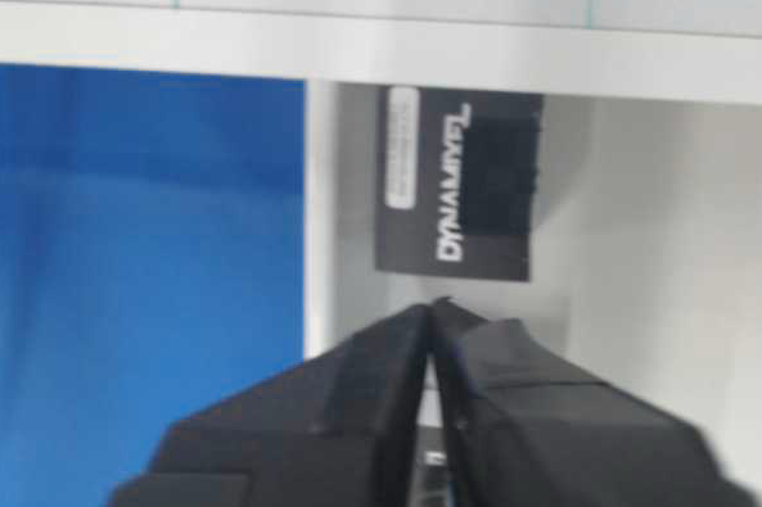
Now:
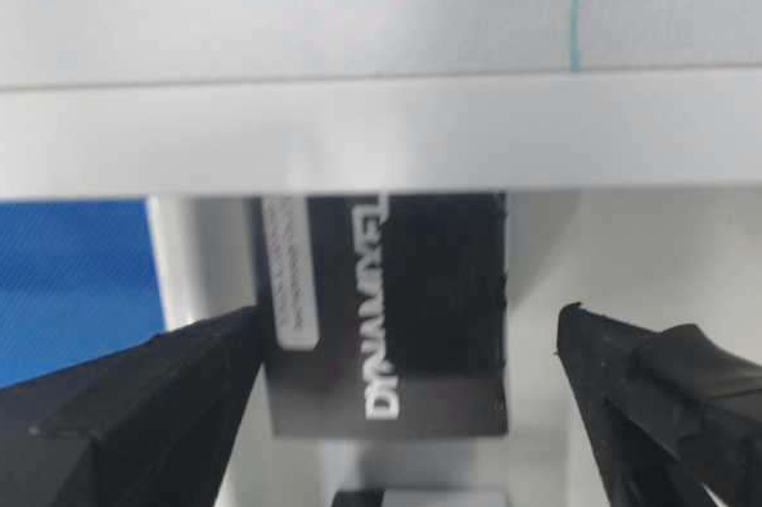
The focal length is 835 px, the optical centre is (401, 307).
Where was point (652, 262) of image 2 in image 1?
[637, 201]
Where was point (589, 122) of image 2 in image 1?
[595, 59]
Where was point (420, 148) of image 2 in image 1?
[499, 66]
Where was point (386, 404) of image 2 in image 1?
[452, 251]
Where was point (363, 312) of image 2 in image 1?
[443, 185]
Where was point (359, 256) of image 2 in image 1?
[445, 147]
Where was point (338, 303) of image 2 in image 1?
[429, 179]
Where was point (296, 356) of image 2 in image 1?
[396, 213]
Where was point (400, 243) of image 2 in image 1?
[473, 142]
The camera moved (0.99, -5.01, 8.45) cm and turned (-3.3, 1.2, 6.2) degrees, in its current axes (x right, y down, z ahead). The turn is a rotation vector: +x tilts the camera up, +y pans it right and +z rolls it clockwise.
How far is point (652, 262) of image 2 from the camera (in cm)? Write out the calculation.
Match in image 1: (637, 201)
Lens distortion: small
With the camera's turn undone = (637, 201) rotated by (3.3, -1.2, -6.2) degrees = (605, 128)
Parallax in y = 128 - 262 = -134 px
Pixels from centre = 128 - 307 = -179 px
Depth = (focal length * move down - pixels from centre * move ahead) / parallax = (835 * (-5.01) - (-179) * 8.45) / (-134) = (-4183.35 - (-1512.55)) / (-134) = -2670.8 / (-134) = 19.9 cm
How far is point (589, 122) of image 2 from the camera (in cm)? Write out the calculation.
Match in image 1: (595, 59)
Lens distortion: small
With the camera's turn undone = (595, 59) rotated by (3.3, -1.2, -6.2) degrees = (549, -12)
Parallax in y = -12 - 122 = -134 px
Pixels from centre = -12 - 307 = -319 px
Depth = (focal length * move down - pixels from centre * move ahead) / parallax = (835 * (-5.01) - (-319) * 8.45) / (-134) = (-4183.35 - (-2695.55)) / (-134) = -1487.8 / (-134) = 11.1 cm
